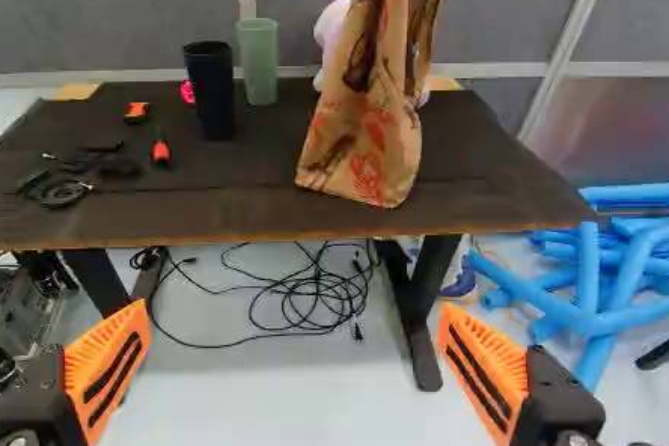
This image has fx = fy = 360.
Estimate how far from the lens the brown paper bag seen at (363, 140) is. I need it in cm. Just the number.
55.3
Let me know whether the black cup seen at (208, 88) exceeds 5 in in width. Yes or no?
no
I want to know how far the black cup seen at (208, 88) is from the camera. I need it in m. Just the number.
0.661
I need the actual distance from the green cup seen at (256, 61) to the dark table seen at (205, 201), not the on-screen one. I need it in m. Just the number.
0.373
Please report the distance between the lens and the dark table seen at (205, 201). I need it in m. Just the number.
0.604
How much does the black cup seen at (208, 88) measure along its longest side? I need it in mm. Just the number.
184
